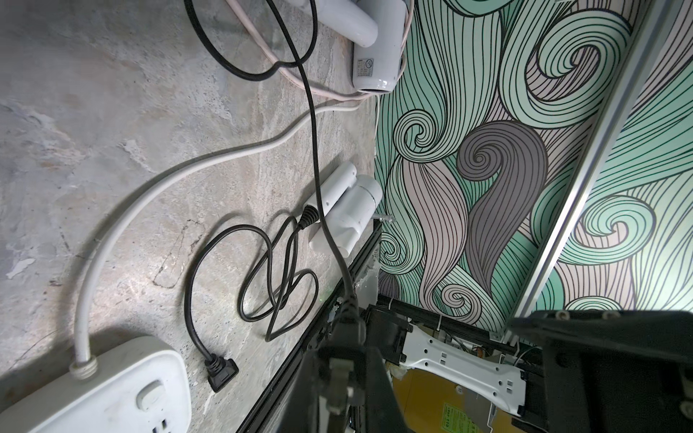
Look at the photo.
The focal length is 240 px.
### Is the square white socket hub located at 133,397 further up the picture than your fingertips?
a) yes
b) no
b)

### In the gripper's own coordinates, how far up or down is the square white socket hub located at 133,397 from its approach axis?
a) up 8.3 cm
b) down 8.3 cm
b)

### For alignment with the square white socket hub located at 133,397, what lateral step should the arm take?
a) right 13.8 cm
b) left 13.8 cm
b)

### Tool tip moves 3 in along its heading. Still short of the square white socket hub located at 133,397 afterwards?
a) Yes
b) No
b)

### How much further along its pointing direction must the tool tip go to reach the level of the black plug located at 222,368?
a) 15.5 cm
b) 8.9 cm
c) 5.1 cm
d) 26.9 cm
b)

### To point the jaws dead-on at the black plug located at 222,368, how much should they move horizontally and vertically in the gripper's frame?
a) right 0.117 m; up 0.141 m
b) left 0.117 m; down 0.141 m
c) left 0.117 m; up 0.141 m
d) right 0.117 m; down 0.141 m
b)

